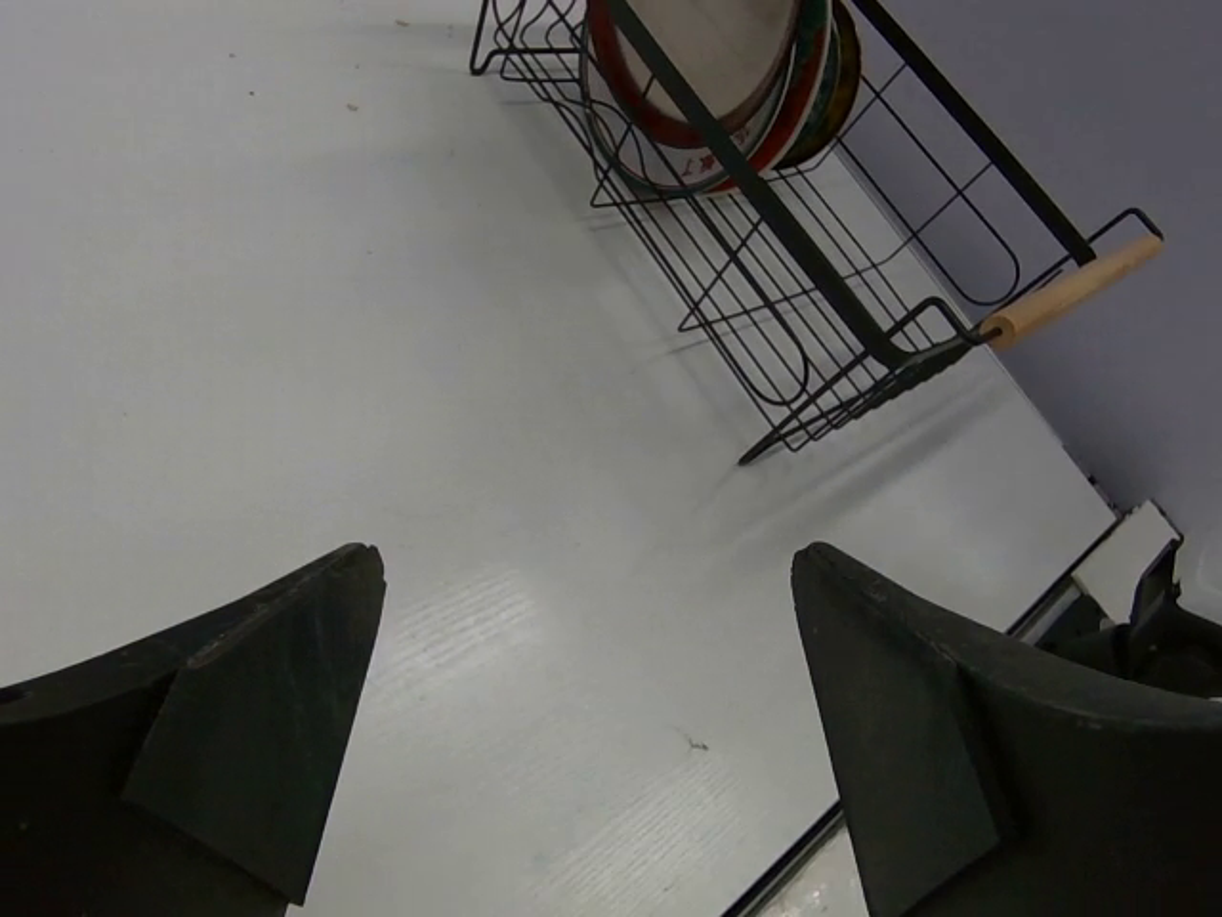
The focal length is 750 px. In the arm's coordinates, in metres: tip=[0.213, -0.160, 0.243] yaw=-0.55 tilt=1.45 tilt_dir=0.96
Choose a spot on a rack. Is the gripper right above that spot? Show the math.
Rack: at (791, 243)
Going straight down, the gripper lands at: (385, 757)
Gap right in the image ≈ 0.154 m
Gap up in the image ≈ 0.252 m
Image right, in the arm's axes = (cos(yaw), sin(yaw)) = (cos(-0.55), sin(-0.55)) = (0.853, -0.523)
Image up, in the arm's axes = (-sin(yaw), cos(yaw)) = (0.523, 0.853)
Move = gap right × image right + gap up × image up = 0.154 × (0.853, -0.523) + 0.252 × (0.523, 0.853) = (0.263, 0.134) m
Goal = tip + move = (0.213, -0.160) + (0.263, 0.134) = (0.476, -0.026) m
Length of the move = √(0.263² + 0.134²) = 0.295 m
Lined up (within 0.02 m)? 0.295 ≥ 0.02, so no
